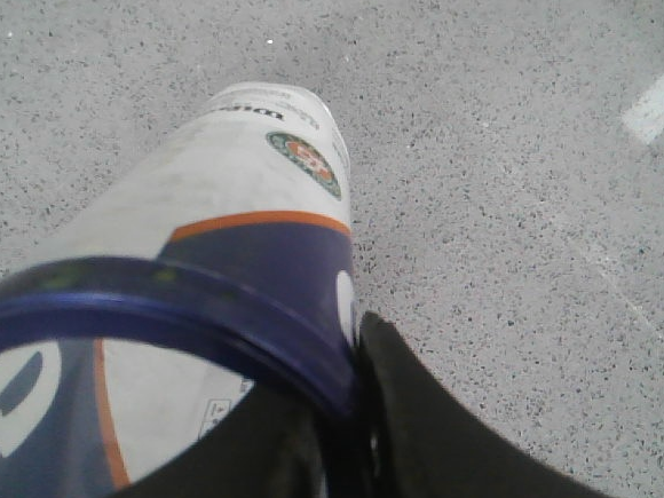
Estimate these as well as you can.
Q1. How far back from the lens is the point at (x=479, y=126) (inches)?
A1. 12.8 inches.

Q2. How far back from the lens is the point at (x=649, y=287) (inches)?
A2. 12.8 inches.

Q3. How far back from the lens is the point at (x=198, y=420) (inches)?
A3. 5.8 inches.

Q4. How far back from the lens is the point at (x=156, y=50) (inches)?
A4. 12.0 inches.

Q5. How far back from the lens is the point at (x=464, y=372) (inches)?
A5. 11.9 inches.

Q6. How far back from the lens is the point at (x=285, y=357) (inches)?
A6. 3.4 inches.

